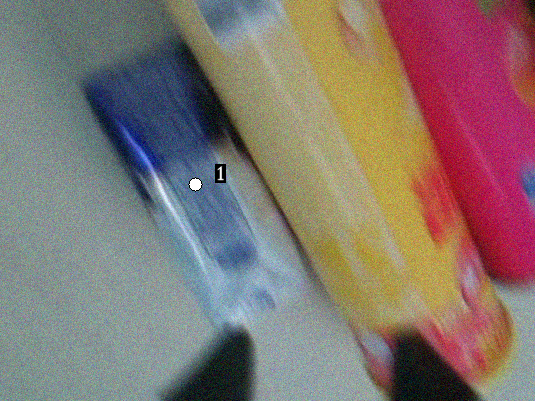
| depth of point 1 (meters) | 0.215 |
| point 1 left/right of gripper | left |
